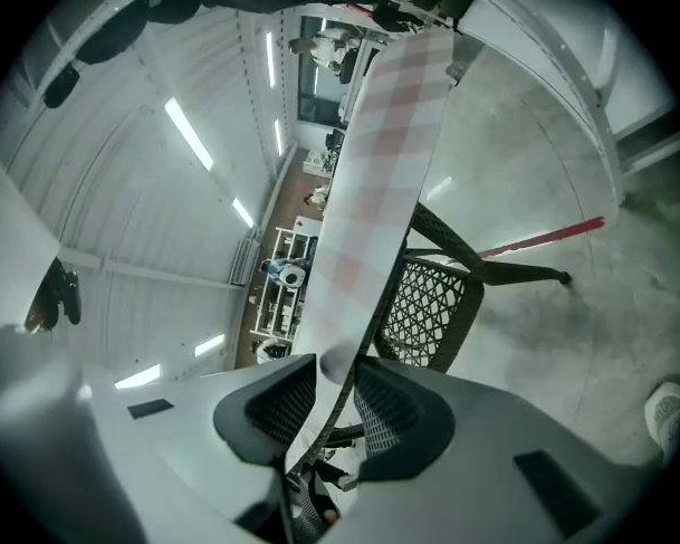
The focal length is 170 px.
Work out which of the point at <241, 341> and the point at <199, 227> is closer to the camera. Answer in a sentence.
Comparing the point at <241, 341> with the point at <199, 227>, the nearer to the camera is the point at <199, 227>.
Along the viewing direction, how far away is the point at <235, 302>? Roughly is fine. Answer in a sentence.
The point at <235, 302> is at a depth of 443 centimeters.
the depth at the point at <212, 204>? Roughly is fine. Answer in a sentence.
The camera depth at the point at <212, 204> is 264 centimeters.
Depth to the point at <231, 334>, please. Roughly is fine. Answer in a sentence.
Seen from the camera, the point at <231, 334> lies at a depth of 428 centimeters.
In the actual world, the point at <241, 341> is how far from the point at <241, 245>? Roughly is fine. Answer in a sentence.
The 3D distance between the point at <241, 341> and the point at <241, 245> comes to 275 centimeters.
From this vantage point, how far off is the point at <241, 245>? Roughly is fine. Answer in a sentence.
By my estimate, the point at <241, 245> is 412 centimeters from the camera.
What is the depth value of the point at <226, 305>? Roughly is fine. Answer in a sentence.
The point at <226, 305> has a depth from the camera of 393 centimeters.
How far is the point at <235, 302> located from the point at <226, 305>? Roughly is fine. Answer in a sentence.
In the real scene, the point at <235, 302> and the point at <226, 305> are separated by 50 centimeters, point to point.
